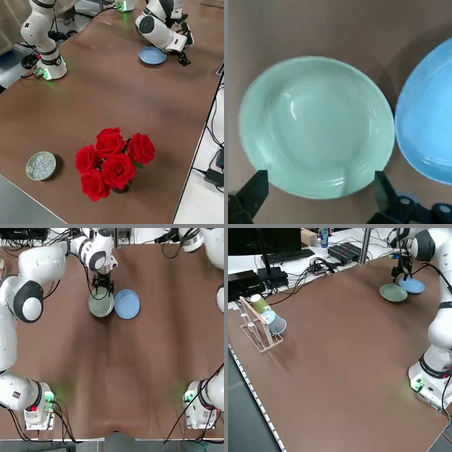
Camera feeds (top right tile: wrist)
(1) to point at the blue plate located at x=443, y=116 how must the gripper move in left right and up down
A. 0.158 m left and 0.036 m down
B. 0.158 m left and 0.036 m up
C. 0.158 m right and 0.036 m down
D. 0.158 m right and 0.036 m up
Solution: D
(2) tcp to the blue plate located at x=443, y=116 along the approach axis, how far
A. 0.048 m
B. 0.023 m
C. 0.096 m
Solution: C
